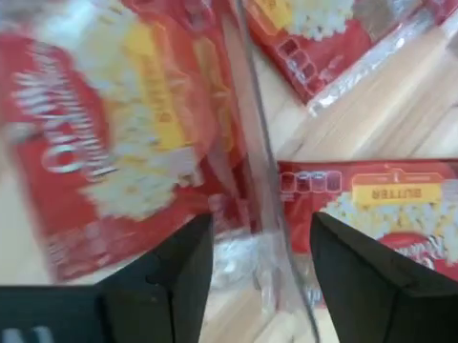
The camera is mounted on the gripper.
Query: Which way should the end effector shift to line up with the packet near <426, 205>, left or right?
Result: Right
Query: tcp to the packet near <426, 205> along the approach axis, how far
Result: Approx. 0.106 metres
